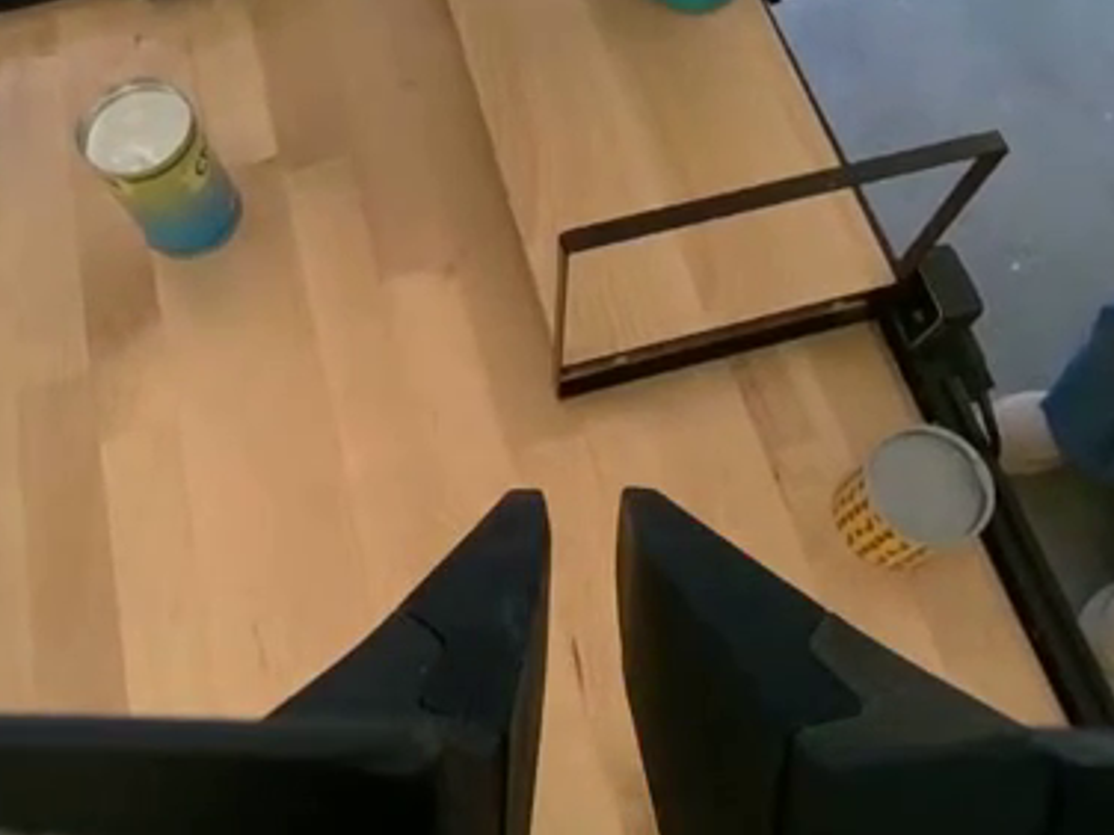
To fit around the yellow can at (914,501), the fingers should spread 7.9 cm.
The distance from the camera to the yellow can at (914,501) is 48.3 cm.
